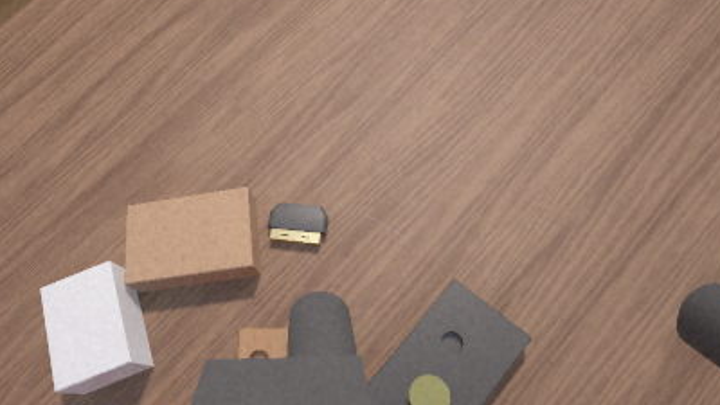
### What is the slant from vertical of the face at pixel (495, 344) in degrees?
90°

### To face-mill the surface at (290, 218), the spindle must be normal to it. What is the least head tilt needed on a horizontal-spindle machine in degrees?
90°

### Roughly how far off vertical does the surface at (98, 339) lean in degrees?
90°

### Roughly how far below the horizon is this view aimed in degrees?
67°

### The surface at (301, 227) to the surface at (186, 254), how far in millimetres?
72 mm

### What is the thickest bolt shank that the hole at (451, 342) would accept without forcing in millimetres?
12 mm

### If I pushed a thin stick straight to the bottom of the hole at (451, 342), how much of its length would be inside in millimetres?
4 mm

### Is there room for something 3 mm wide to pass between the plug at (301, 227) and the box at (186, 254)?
yes

